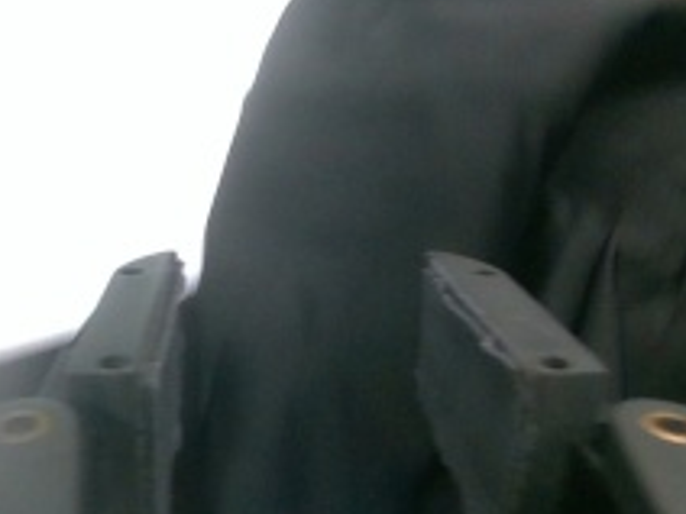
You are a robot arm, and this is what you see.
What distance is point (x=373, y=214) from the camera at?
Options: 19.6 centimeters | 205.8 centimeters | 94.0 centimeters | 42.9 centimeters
19.6 centimeters
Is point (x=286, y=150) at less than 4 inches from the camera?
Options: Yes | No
No
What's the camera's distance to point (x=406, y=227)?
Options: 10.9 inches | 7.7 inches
7.7 inches
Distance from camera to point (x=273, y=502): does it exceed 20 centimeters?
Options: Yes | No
No
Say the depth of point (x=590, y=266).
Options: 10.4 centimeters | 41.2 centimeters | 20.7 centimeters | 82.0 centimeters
20.7 centimeters
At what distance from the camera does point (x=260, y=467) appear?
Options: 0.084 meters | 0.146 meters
0.146 meters
